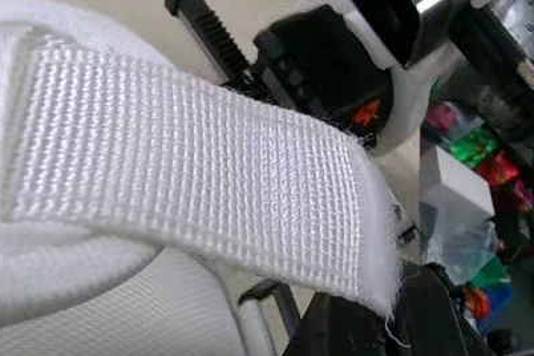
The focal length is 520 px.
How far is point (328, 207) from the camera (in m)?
0.074
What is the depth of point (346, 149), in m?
0.079
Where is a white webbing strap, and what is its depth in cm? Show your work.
Position in the image: (125, 146)
Edges: (8, 121), (392, 219)
Size in the image = √((392 - 8)² + (219 - 121)²) = 396 px
Actual size ≈ 5.2 cm
Distance from the camera = focal length × actual size / size in the image = 520 × 5.2 / 396 = 6.8 cm
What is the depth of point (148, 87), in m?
0.069
